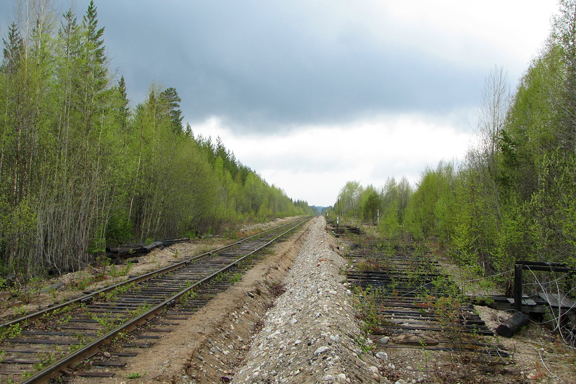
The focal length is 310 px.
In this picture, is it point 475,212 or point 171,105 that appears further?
point 171,105

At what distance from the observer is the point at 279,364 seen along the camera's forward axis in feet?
15.7

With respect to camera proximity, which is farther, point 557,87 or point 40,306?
point 557,87

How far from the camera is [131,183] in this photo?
1590cm

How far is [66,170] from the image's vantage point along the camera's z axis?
34.0 ft

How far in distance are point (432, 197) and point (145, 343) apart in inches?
857

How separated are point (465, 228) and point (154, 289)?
8.61 meters

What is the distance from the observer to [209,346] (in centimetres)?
526

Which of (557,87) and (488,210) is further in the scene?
(488,210)

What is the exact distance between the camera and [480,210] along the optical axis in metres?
10.4

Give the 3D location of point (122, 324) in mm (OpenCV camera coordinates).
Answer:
(-2975, 2374, 5551)

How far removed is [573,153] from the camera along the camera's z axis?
26.3ft

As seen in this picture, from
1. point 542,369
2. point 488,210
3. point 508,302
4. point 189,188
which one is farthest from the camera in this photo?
point 189,188

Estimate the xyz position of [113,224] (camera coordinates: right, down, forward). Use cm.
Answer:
(-818, 153, 1445)

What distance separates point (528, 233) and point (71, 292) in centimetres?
1250

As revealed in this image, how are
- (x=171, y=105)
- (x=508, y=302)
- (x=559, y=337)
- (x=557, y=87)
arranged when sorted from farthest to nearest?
(x=171, y=105)
(x=557, y=87)
(x=508, y=302)
(x=559, y=337)

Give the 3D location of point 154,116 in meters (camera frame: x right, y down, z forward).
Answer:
(-7.91, -4.52, 18.36)

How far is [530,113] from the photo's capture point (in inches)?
453

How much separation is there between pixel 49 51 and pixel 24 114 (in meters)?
3.14

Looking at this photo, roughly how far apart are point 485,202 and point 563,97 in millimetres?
3684

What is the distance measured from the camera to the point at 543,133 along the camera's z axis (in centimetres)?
938

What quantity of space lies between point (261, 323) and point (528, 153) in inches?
414

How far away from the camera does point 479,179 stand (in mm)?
12492
